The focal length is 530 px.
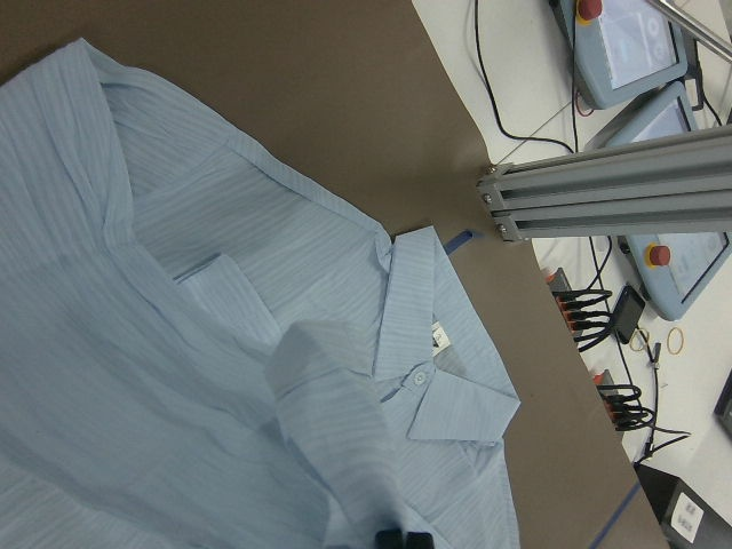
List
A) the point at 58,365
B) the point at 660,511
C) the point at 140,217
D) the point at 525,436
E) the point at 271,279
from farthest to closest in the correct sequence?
the point at 660,511, the point at 525,436, the point at 271,279, the point at 140,217, the point at 58,365

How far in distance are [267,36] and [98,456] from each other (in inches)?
11.98

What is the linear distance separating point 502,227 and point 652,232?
0.445 feet

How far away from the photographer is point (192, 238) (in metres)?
0.360

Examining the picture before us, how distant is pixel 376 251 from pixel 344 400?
9.66 inches

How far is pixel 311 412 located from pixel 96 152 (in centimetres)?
23.4

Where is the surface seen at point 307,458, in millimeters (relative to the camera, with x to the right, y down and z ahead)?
(-21, 64, 190)

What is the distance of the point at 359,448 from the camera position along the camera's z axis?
0.185 m

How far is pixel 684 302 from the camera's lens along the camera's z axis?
2.635 ft

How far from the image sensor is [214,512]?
353mm

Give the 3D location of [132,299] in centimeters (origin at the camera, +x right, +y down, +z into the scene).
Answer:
(-14.7, 1.3, 33.4)

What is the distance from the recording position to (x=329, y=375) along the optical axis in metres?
0.207

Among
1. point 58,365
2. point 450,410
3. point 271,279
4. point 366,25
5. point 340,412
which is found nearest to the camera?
point 340,412

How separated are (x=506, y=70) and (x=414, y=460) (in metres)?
0.465

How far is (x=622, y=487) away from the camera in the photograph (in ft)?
2.029

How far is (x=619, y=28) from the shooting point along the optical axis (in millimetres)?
701

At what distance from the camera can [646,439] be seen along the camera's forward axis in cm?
81.7

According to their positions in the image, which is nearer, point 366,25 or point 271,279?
point 271,279

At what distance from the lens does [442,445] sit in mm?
478

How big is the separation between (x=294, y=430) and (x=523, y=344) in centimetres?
37.6

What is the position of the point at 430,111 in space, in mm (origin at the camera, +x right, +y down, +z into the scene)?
(55, -143, 457)

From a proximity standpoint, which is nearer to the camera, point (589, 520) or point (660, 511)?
point (589, 520)
